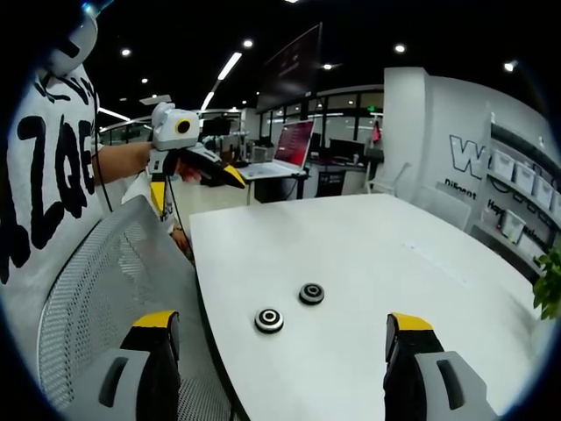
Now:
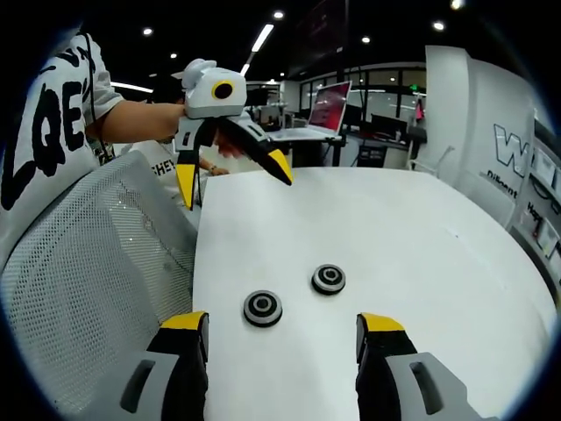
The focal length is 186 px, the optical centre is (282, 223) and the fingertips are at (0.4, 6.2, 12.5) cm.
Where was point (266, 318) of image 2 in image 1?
[273, 326]
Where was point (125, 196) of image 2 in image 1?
[140, 236]
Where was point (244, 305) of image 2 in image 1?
[255, 318]
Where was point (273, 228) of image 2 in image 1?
[258, 257]
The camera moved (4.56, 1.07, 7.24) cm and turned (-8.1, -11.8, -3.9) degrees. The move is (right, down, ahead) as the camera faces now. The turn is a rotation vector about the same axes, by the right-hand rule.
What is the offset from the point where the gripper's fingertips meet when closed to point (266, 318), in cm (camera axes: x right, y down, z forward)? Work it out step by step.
Match in image 1: (273, 326)
Lens distortion: large, but it mostly cancels out here
Corrected for the turn = (273, 326) rotated by (8.1, 11.8, 3.9) degrees = (305, 295)
Disparity in x = 305 - 266 = 39 px
Pixels from centre = 305 - 282 = 23 px
Depth = (focal length * move right - pixels from centre * move ahead) / disparity = (186 * 4.56 - 23 * 7.24) / 39 = (848.16 - 166.52) / 39 = 681.64 / 39 = 17.5 cm
Right of the camera ~ -1.7 cm
Down from the camera ~ 9.9 cm
Offset = (right, down, depth) - fingertips = (-1.7, 9.9, 17.5) - (0.4, 6.2, 12.5) = (-2.1, 3.7, 5.0) cm
Between the fingers? no
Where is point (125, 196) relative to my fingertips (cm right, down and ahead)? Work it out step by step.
Match in image 1: (140, 236)
Lens distortion: too large to triangulate
Depth ~ 18.0 cm
Right of the camera ~ -20.9 cm
Down from the camera ~ -3.7 cm
Offset = (right, down, depth) - fingertips = (-20.9, -3.7, 18.0) - (0.4, 6.2, 12.5) = (-21.3, -9.9, 5.5) cm
Between the fingers? no
